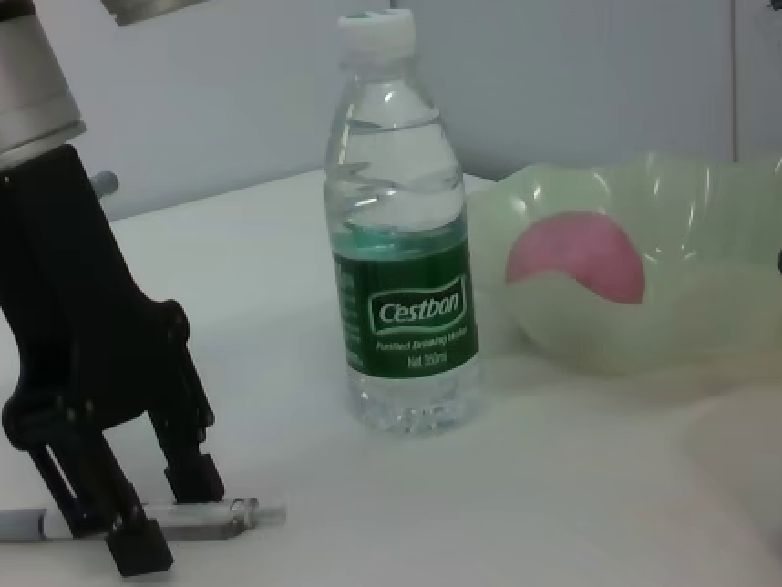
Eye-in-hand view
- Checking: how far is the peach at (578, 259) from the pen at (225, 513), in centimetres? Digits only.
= 20.9
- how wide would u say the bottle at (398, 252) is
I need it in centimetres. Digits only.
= 5.7
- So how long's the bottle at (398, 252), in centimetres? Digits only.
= 17.9
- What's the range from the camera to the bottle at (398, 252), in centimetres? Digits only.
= 44.7
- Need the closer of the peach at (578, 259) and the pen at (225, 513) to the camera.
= pen
